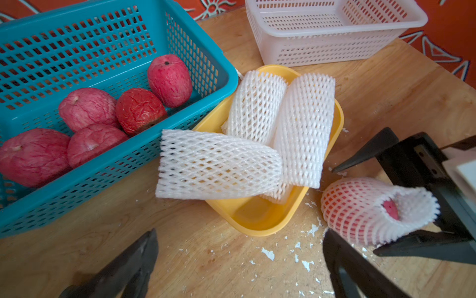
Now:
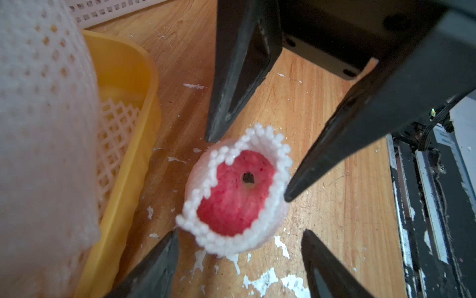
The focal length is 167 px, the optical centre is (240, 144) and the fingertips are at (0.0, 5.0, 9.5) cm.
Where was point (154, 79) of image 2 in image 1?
[342, 122]
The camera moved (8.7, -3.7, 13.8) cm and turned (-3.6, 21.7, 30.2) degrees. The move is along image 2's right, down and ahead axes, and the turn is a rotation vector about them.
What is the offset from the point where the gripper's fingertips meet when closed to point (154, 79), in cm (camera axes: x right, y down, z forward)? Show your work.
Same point in image 1: (342, 122)
Lens distortion: small
Corrected for the turn = (342, 122) rotated by (3.6, -21.7, -30.2) degrees = (248, 87)
Shift in x = 248 - 154 = 94 px
Pixels from centre = 248 - 240 = 8 px
Depth = (focal length · move right - pixels from centre · move ahead) / shift = (167 · 8.7 - 8 · 13.8) / 94 = (1452.9 - 110.4) / 94 = 1342.5 / 94 = 14.3 cm
Right of the camera ≈ -7.4 cm
Down from the camera ≈ -5.2 cm
Offset = (right, down, depth) - fingertips = (-7.4, -5.2, 14.3) - (0.0, 5.0, 9.5) = (-7.4, -10.2, 4.8) cm
Is that point where the fingertips would close? no
